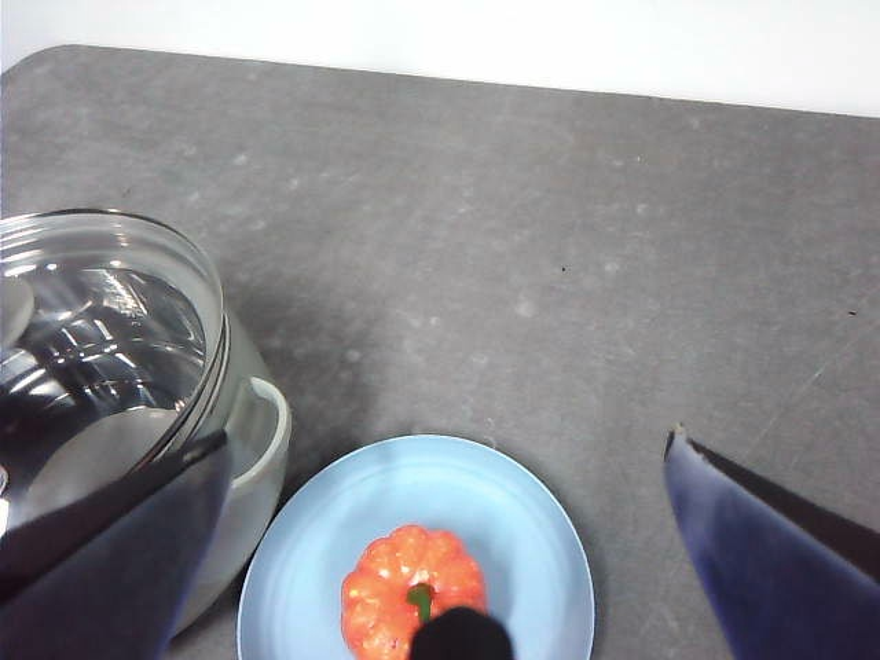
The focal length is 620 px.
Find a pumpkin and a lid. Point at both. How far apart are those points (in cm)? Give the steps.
Pumpkin: at (400, 585), depth ~ 32.2 cm
Lid: at (96, 332), depth ~ 41.9 cm
Difference in the image plane ~ 24.9 cm
Depth difference = 41.9 - 32.2 = 9.7 cm
Total distance = sqrt(difference in the image plane**2 + depth difference**2) = sqrt(24.9**2 + 9.7**2) = 26.7 cm
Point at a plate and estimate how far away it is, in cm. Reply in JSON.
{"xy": [523, 538], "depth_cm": 38.6}
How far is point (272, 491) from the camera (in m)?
0.372
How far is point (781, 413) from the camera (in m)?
0.435
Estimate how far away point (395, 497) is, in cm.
40.9
